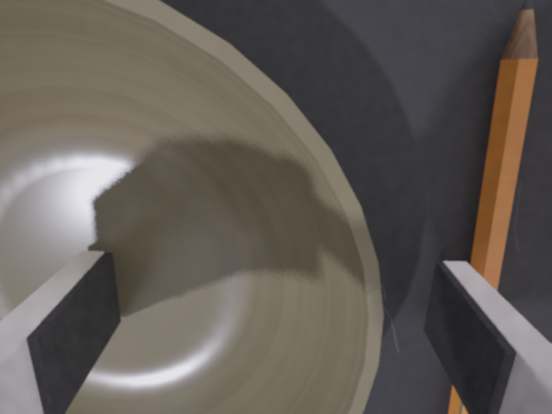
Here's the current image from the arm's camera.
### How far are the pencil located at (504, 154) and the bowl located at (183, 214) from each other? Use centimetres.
8.3 centimetres

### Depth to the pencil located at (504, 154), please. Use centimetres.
9.7 centimetres

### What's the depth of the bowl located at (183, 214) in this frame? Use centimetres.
10.7 centimetres

